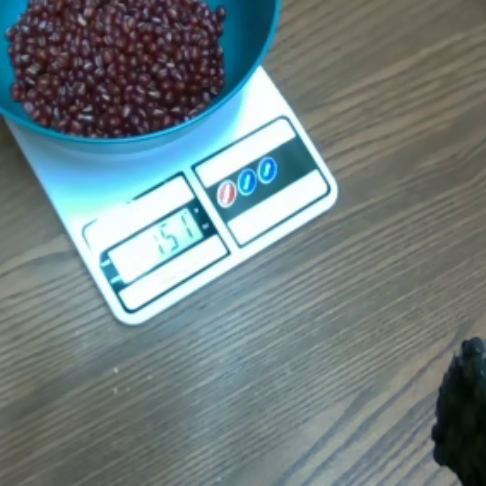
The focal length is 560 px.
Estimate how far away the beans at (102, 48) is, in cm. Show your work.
True size ≈ 11.8 cm
Endpoints: (9, 57), (219, 39)
Apparent size = √((219 − 9)² + (57 − 39)²) = 211 px
Depth = focal length × true size / apparent size = 560 × 11.8 / 211 = 31.3 cm
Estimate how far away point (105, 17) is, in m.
0.317
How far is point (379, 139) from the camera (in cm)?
36.3
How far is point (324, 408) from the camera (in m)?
0.313
